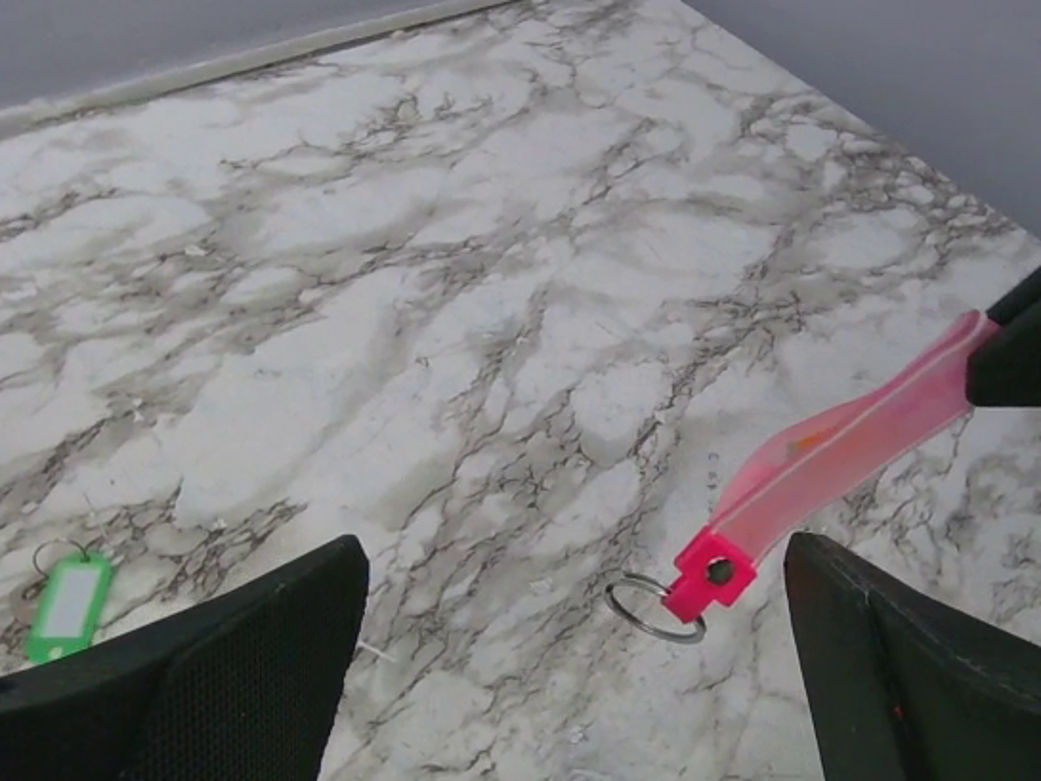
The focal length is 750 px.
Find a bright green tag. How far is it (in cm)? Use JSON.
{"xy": [77, 587], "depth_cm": 30.5}
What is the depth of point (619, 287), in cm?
46.7
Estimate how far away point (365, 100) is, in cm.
53.3
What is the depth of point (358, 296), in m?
0.425
